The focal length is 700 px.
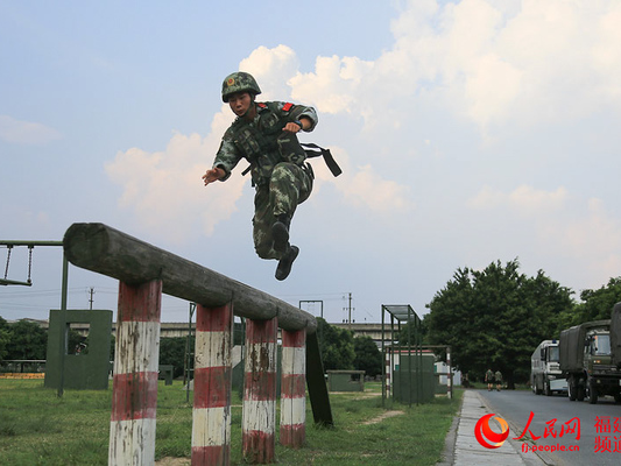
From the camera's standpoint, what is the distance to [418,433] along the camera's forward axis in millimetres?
9635

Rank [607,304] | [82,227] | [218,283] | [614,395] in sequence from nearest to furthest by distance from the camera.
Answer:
[82,227]
[218,283]
[614,395]
[607,304]

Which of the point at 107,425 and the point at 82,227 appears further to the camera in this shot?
the point at 107,425

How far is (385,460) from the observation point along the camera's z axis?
649cm

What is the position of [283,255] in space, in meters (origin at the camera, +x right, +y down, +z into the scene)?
(-0.21, 0.18, 5.57)

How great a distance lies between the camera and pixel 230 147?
5.49 metres

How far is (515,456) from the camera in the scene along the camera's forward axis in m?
7.54

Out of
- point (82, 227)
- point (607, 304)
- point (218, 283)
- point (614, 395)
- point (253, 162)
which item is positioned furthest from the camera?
point (607, 304)

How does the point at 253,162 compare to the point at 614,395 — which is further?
the point at 614,395

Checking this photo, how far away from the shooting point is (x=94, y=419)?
32.1ft

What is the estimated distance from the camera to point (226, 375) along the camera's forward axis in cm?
447

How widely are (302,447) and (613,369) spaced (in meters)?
16.5

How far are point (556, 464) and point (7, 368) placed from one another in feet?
220

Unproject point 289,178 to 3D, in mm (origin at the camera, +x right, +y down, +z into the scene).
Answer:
(-155, -399, 5174)

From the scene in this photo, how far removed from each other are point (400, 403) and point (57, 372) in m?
11.1

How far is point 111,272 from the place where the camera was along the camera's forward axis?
10.1ft

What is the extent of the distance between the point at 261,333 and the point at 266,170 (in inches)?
56.5

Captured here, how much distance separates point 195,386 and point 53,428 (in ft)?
15.5

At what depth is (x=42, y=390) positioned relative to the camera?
63.0ft

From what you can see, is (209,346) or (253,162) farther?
(253,162)

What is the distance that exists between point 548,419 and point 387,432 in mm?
6537

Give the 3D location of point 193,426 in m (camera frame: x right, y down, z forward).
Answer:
(-0.75, 1.25, 4.50)

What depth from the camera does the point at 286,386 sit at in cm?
707
